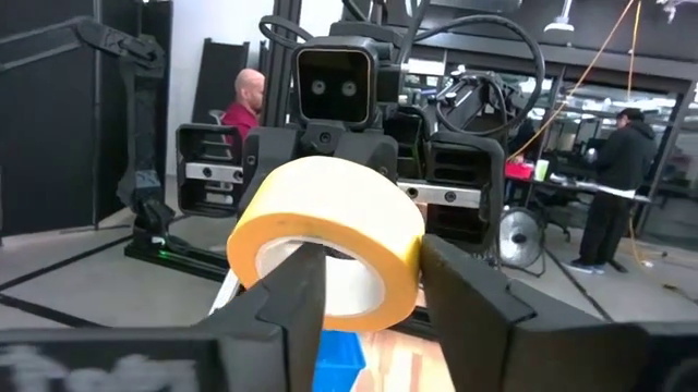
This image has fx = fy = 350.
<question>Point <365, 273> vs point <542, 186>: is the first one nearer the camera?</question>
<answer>Yes</answer>
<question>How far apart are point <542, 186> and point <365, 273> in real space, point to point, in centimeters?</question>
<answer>405</answer>
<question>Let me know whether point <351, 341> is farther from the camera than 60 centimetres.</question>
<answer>No</answer>
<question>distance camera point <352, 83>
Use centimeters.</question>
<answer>18</answer>
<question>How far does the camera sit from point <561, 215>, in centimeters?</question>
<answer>400</answer>
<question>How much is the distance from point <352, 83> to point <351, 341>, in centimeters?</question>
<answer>40</answer>
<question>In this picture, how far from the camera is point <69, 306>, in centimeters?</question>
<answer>177</answer>
